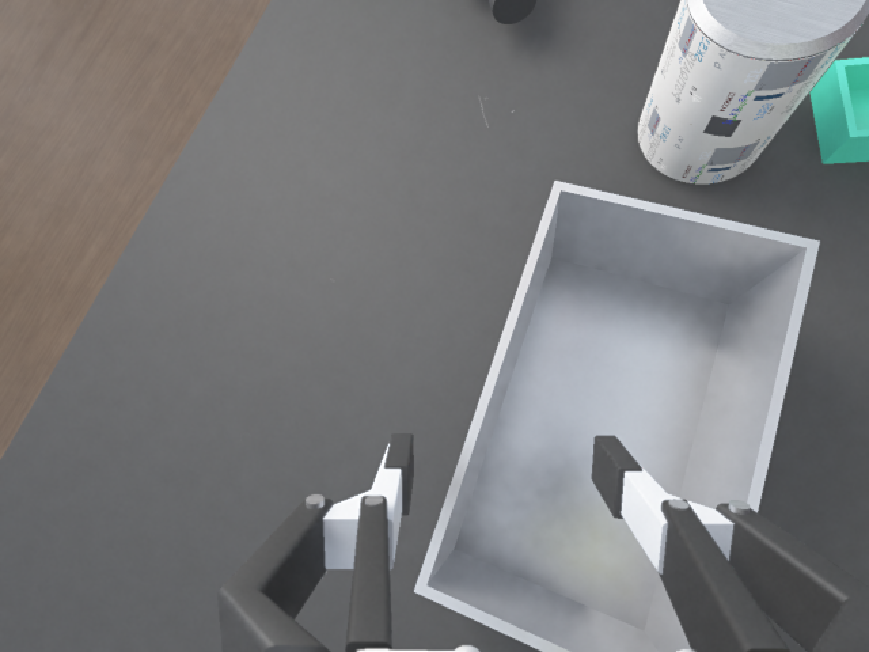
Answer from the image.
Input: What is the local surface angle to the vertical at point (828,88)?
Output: about 0 deg
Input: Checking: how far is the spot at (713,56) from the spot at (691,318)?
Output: about 135 millimeters
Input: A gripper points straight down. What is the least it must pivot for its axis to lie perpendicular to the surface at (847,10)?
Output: about 1 deg
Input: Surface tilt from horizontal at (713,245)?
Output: about 90 deg
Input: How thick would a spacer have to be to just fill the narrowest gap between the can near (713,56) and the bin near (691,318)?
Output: about 65 millimeters
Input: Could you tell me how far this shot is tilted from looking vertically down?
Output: about 17 deg
